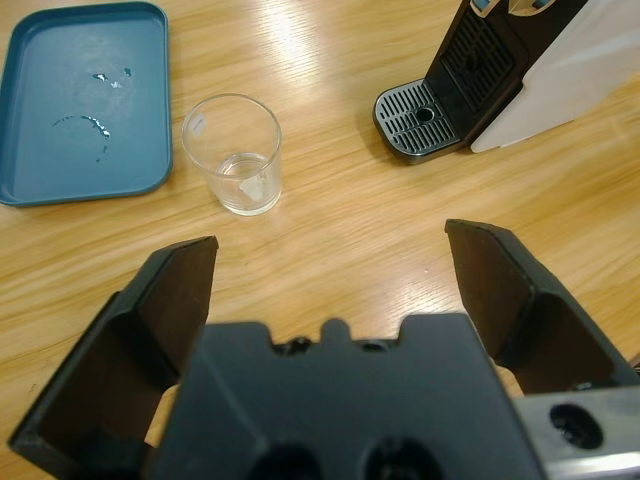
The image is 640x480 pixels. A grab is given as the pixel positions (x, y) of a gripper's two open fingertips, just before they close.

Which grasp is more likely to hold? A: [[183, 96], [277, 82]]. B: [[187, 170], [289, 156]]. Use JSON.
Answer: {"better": "B", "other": "misses"}

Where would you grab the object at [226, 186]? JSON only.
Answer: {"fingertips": [[181, 158], [287, 135]]}

